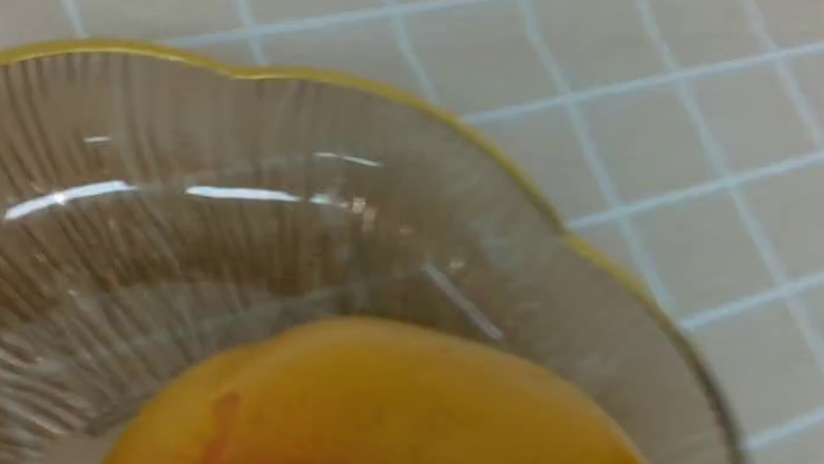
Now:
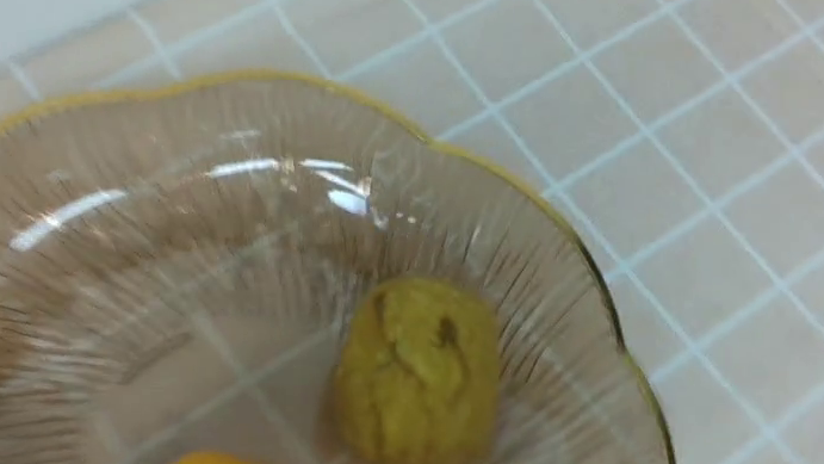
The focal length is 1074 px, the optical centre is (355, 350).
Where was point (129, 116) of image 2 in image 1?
[199, 86]
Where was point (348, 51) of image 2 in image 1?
[468, 95]
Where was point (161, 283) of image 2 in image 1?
[175, 312]
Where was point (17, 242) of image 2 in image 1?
[1, 208]
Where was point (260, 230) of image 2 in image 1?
[317, 280]
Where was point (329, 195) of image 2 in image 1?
[417, 261]
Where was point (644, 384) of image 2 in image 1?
out of view
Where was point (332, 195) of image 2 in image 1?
[420, 262]
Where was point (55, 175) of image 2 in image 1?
[82, 137]
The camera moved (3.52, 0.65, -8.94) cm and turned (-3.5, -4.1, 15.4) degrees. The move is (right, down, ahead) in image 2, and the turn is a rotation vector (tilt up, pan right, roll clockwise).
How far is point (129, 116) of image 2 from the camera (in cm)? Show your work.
Same point in image 1: (199, 86)
Lens distortion: small
Without the rotation = (199, 86) rotated by (3.5, 4.1, -15.4) degrees = (201, 60)
Shift in x = 201 - 129 = 72 px
Pixels from centre = 201 - 355 = -154 px
Depth = (focal length * move right - pixels from centre * move ahead) / shift = (1074 * 3.52 - (-154) * (-8.94)) / 72 = (3780.48 - 1376.76) / 72 = 2403.72 / 72 = 33.4 cm
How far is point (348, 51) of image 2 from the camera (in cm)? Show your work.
Same point in image 1: (468, 95)
Lens distortion: small
Without the rotation = (468, 95) rotated by (3.5, 4.1, -15.4) degrees = (465, -9)
Shift in x = 465 - 348 = 117 px
Pixels from centre = 465 - 355 = 110 px
Depth = (focal length * move right - pixels from centre * move ahead) / shift = (1074 * 3.52 - 110 * (-8.94)) / 117 = (3780.48 - (-983.4)) / 117 = 4763.88 / 117 = 40.7 cm
